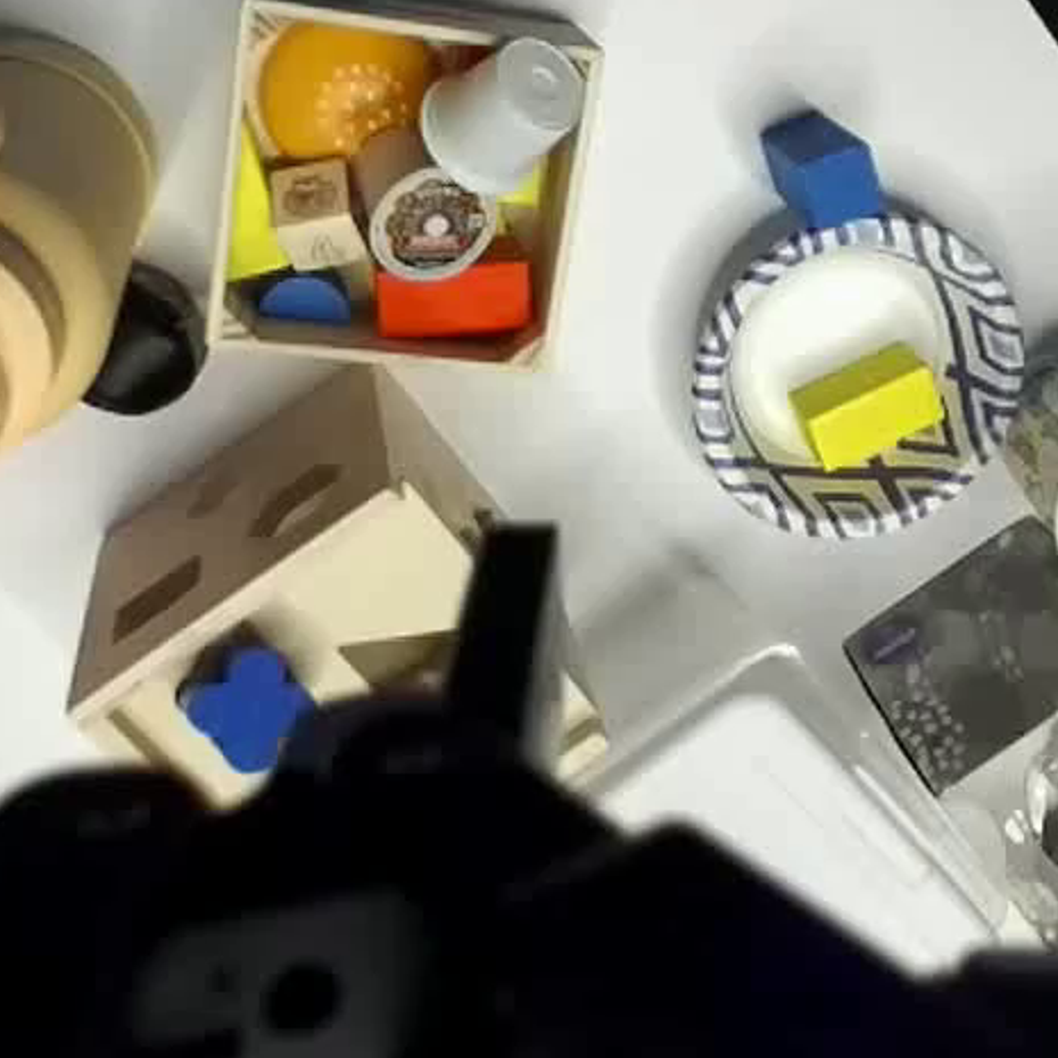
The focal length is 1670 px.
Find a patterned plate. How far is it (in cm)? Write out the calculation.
Pixel: (815, 501)
Opposite edges: (692, 418), (1022, 342)
Apparent span = sqrt((1022 - 692)^2 + (418 - 342)^2) = 339 px
True span: about 15.7 cm
Distance from the camera = focal length * true span / apparent span = 1670 * 15.7 / 339 = 77.3 cm
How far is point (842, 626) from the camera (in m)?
0.804
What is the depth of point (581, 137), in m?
0.637
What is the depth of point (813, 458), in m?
0.749
